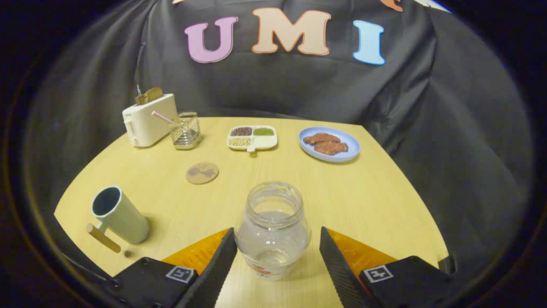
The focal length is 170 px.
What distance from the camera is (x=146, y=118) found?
455mm

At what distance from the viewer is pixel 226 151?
477 mm

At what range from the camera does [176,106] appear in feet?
2.925

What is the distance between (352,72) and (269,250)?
0.813m

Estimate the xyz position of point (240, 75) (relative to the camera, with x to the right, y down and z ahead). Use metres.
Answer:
(-0.165, -0.434, 0.745)

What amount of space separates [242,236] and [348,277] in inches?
3.49

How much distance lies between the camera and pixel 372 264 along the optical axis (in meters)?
0.070

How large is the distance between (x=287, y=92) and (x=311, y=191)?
0.589 meters

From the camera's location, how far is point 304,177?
1.233 ft

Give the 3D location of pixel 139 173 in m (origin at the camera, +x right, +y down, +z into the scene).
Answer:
(-0.382, 0.053, 0.378)

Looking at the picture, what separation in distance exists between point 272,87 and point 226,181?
58.5cm

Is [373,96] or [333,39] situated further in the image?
[373,96]

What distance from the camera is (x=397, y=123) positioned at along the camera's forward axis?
2.298 ft

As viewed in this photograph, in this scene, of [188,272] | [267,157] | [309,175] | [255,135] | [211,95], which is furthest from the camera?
[211,95]

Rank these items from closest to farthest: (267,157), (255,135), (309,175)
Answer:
(309,175) → (267,157) → (255,135)

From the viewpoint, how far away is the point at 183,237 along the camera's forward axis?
0.233 meters

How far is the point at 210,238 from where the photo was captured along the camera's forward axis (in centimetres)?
11.8

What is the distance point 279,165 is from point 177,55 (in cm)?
93.4

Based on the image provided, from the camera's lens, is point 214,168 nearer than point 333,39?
Yes

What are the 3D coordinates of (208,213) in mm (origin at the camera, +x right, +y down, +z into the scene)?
(-121, 122, 284)

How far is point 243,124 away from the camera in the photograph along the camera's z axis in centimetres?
64.5

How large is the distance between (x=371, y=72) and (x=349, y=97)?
0.186 m

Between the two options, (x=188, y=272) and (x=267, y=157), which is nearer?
(x=188, y=272)
